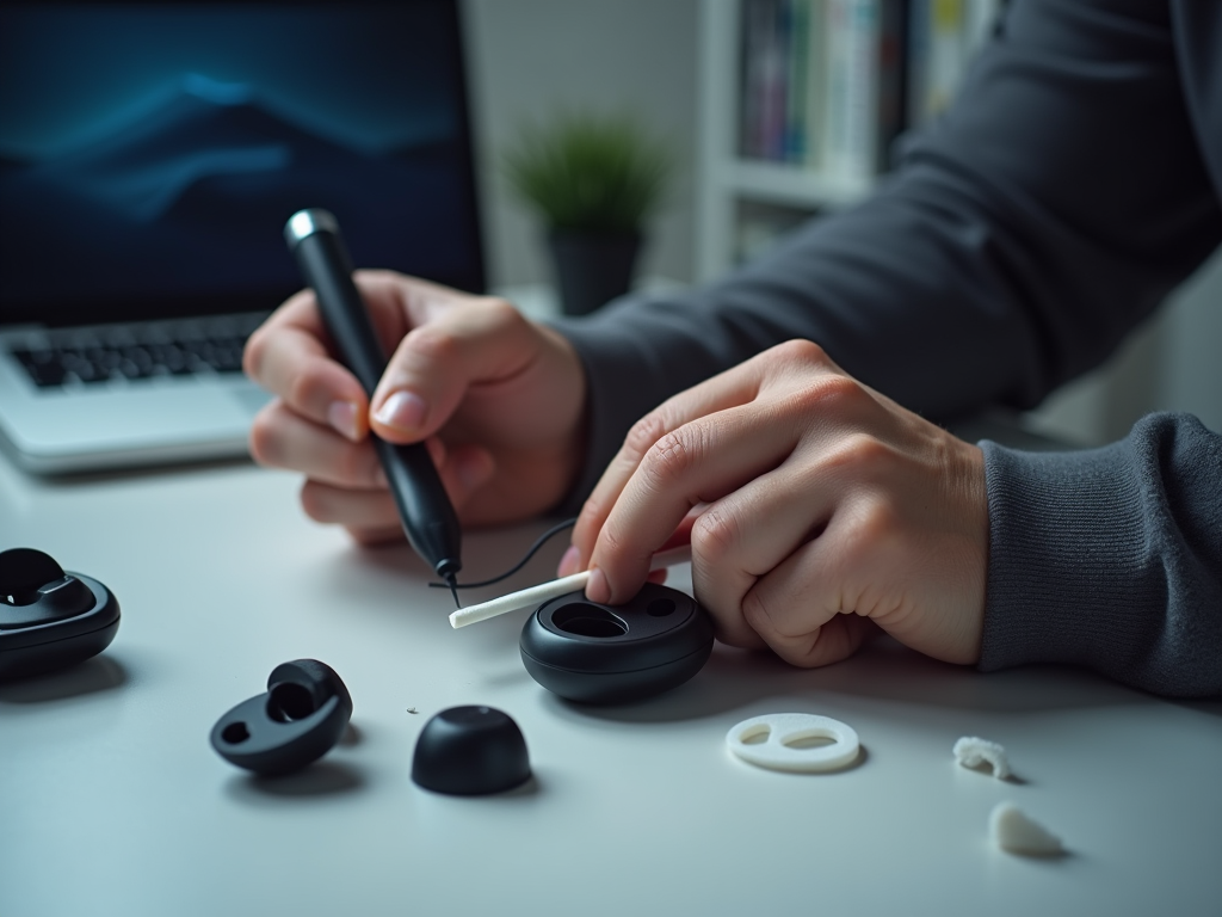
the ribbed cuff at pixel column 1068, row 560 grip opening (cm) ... 6
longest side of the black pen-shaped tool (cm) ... 15
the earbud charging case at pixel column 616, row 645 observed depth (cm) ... 50
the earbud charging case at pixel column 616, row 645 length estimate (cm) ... 5
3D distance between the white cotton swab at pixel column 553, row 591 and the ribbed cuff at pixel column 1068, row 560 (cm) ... 15
